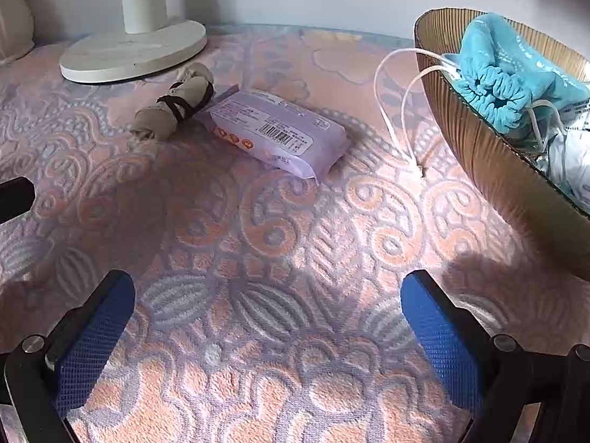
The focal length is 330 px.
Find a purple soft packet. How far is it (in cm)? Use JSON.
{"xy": [275, 130], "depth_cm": 18.2}
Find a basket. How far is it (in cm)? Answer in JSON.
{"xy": [517, 190], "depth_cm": 10.4}
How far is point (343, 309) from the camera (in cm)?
13.4
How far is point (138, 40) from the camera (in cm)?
30.0
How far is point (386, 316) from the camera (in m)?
0.130
